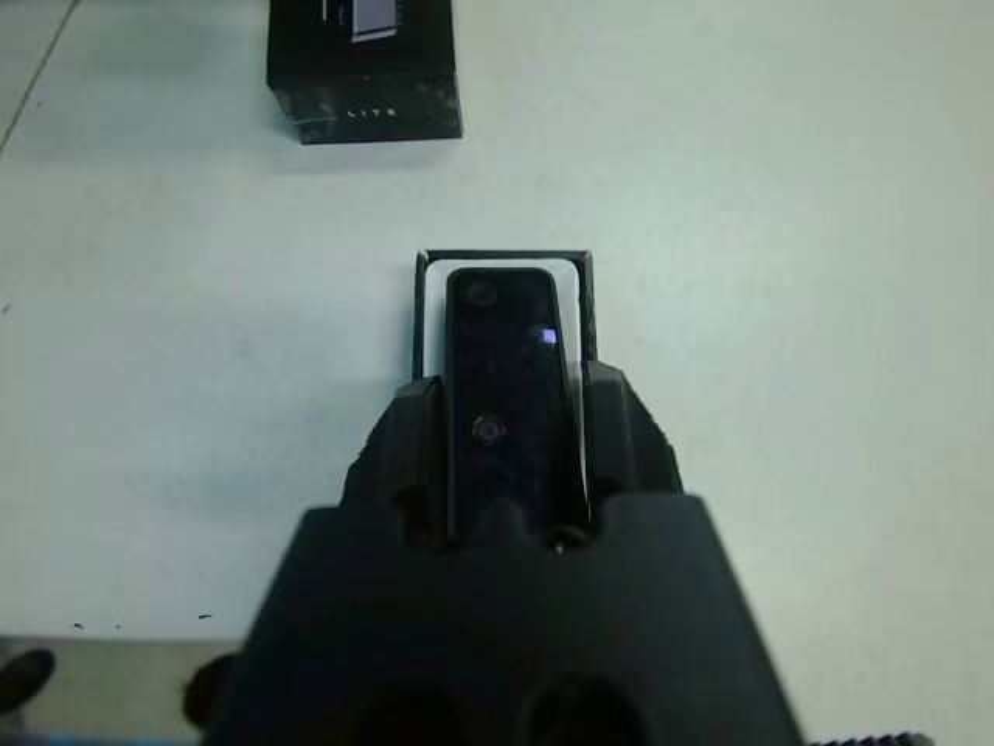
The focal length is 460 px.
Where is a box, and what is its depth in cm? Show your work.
Position in the image: (361, 70)
Endpoints: (267, 72), (455, 72)
Size in pixels = 455 - 267 = 188 px
Physical size ≈ 5.5 cm
Distance = focal length × physical size / size in pixels = 460 × 5.5 / 188 = 13.5 cm
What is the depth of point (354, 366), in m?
0.145
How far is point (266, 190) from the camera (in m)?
0.154
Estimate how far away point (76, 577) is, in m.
0.132
